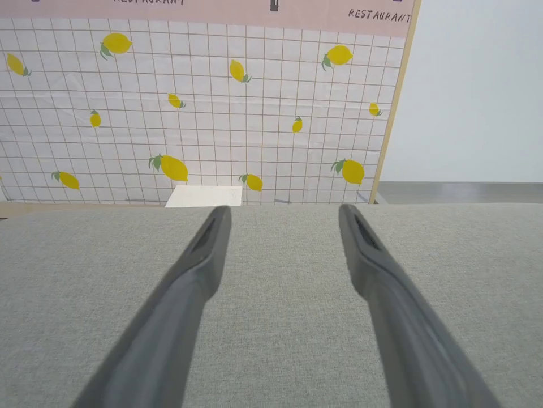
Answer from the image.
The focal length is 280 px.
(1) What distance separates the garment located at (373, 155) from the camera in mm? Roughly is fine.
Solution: Not in view
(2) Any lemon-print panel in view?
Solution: Yes
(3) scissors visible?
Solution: No
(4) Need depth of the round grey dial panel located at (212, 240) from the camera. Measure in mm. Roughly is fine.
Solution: Not visible
